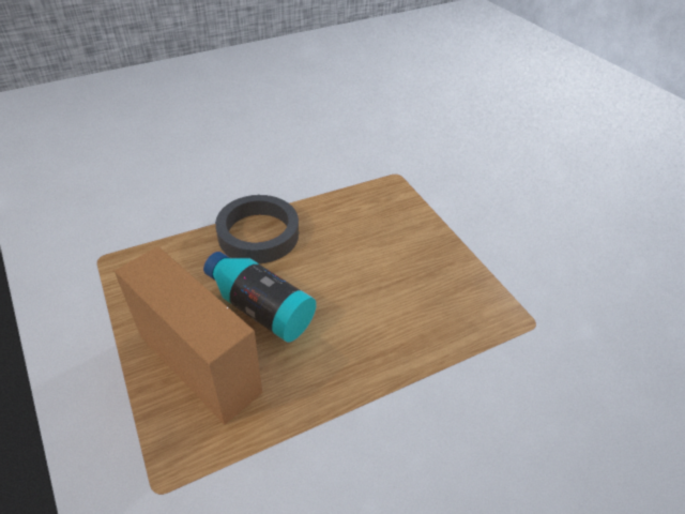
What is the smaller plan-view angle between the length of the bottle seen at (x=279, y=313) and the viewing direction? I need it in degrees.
56
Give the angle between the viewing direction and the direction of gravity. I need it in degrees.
44
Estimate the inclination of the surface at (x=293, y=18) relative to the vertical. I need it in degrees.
0
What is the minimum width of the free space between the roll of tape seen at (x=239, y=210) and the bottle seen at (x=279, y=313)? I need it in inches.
0.8
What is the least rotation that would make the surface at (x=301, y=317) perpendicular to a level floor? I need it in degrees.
0
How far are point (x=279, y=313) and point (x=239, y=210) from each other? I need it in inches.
7.8
